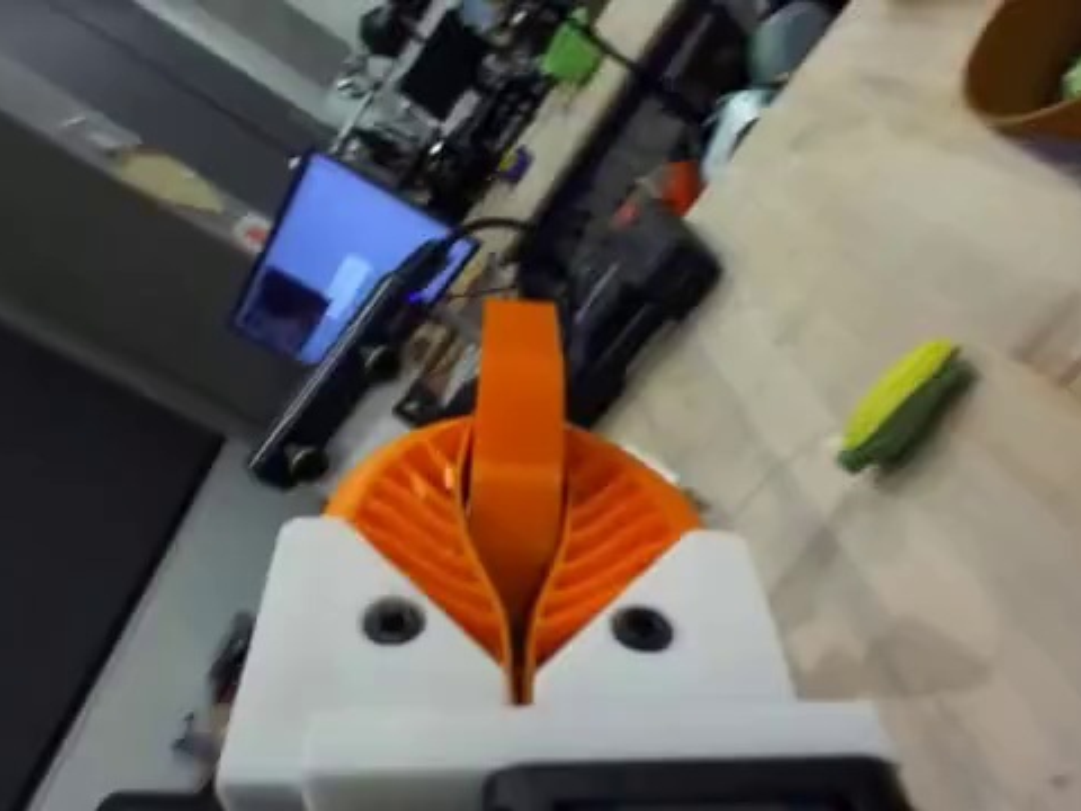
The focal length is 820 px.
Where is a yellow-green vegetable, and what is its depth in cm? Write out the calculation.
Pixel: (904, 399)
Edges: (846, 469), (957, 345)
Apparent span = sqrt((957 - 846)^2 + (469 - 345)^2) = 166 px
Actual span: about 9.1 cm
Depth = focal length * actual span / apparent span = 820 * 9.1 / 166 = 45.0 cm
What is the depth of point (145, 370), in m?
3.439
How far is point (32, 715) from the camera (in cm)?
225.5
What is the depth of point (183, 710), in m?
2.543
